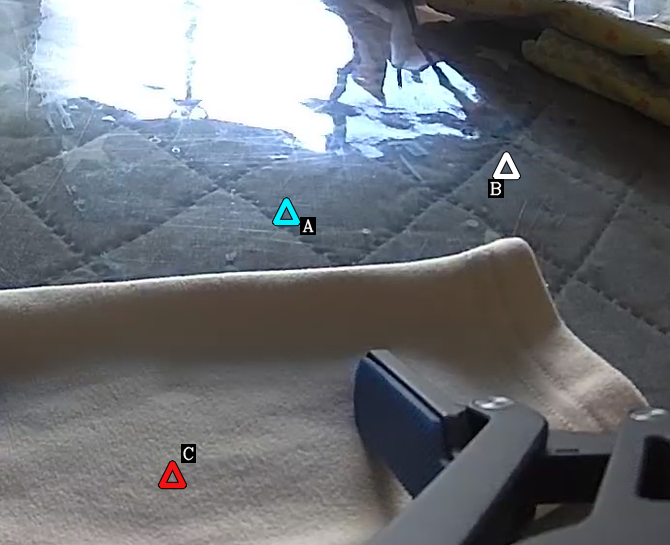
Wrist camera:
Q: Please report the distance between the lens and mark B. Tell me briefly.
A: Estimated at 27.0 centimetres.
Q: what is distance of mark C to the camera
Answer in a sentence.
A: The depth is 14.6 centimetres.
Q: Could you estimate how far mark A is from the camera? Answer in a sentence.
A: Mark A sits about 22.9 centimetres away.
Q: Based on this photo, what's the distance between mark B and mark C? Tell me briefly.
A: About 17.9 centimetres.
